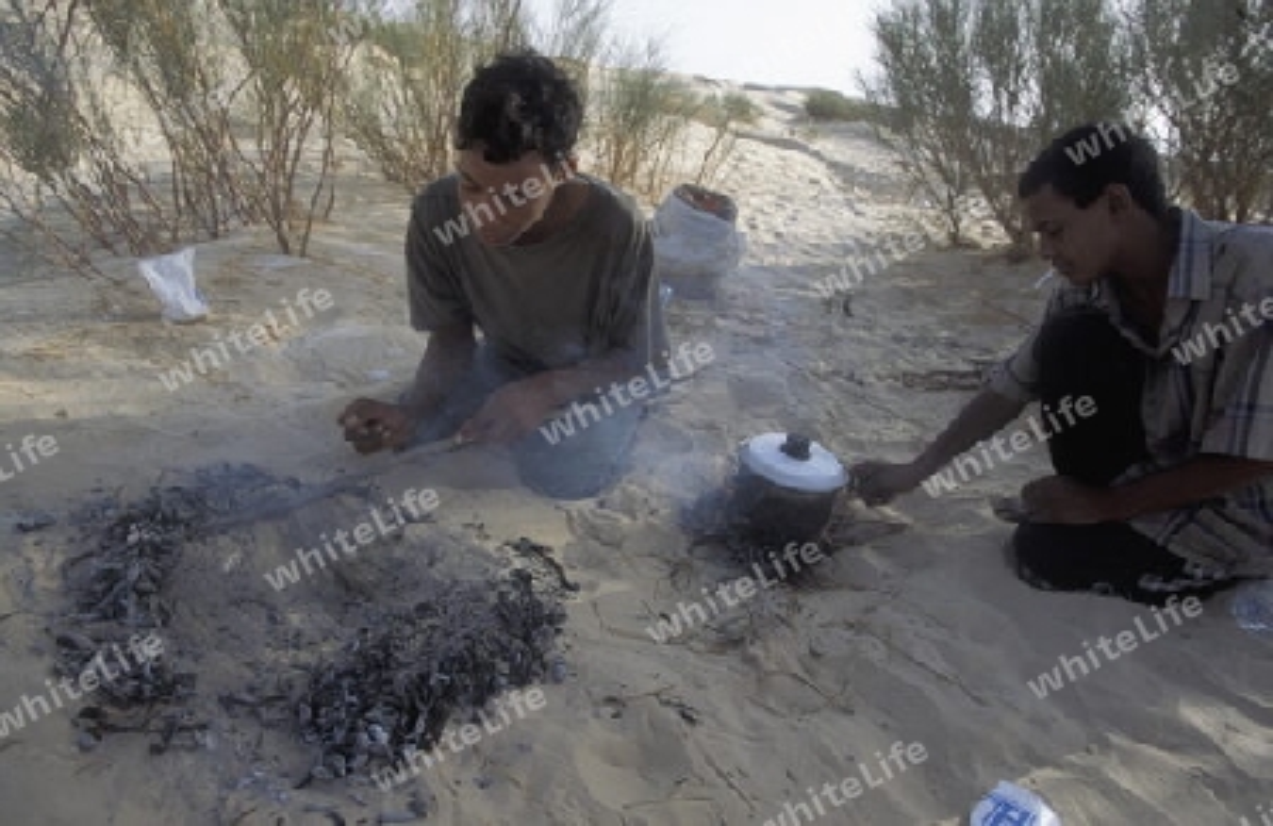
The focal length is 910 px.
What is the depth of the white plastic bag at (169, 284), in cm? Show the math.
Opposite edges: (166, 254), (184, 323)
Physical span ≈ 30.0 cm
Span in the image = √((184 − 166)² + (323 − 254)²) = 71 px
Depth = focal length × physical span / span in the image = 910 × 30.0 / 71 = 384.5 cm
